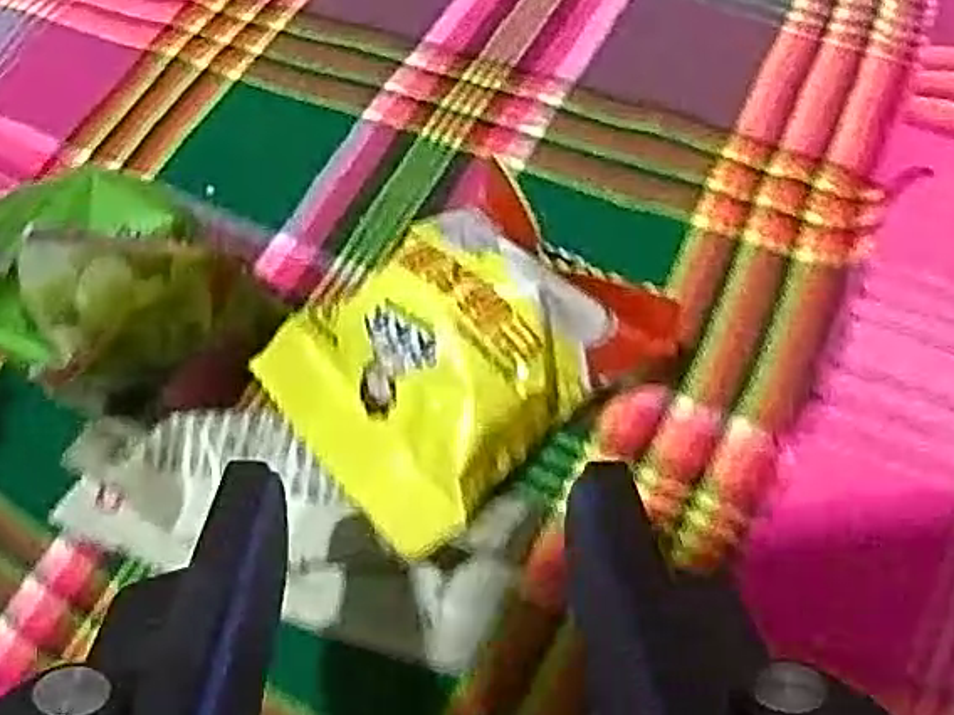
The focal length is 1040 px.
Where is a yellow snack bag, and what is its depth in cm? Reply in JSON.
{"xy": [427, 380], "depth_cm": 15.2}
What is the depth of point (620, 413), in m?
0.17
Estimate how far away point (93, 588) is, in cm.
16.7
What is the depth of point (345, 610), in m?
0.16
